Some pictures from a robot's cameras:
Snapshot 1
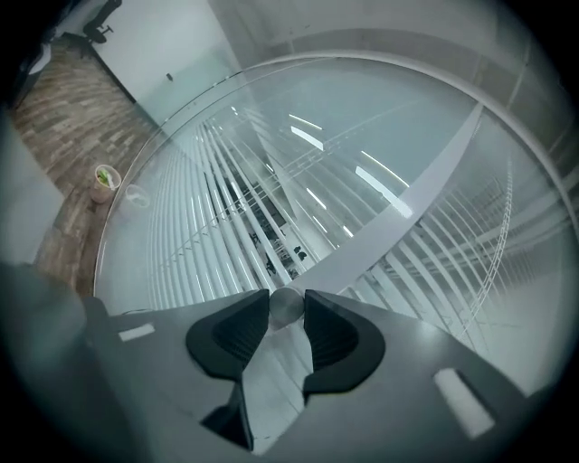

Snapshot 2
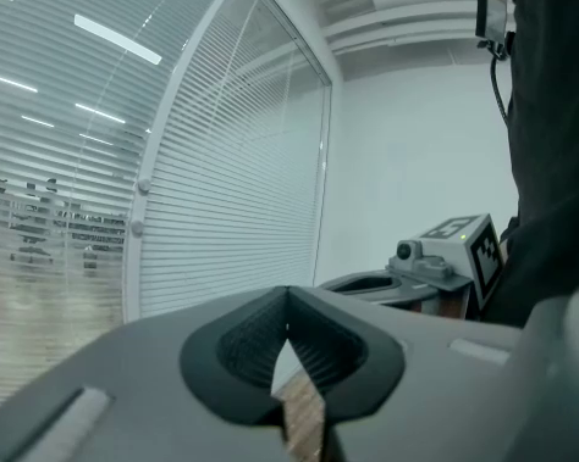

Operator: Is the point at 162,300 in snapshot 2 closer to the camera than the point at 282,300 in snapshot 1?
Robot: no
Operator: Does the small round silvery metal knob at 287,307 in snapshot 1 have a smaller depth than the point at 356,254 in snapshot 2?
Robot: yes
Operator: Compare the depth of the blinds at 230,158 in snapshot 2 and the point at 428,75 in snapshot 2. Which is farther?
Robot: point at 428,75 in snapshot 2
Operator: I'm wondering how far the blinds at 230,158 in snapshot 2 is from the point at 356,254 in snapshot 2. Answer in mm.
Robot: 949
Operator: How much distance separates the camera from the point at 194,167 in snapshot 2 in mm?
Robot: 457
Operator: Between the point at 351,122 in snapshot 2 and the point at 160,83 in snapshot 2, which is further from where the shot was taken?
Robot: point at 351,122 in snapshot 2
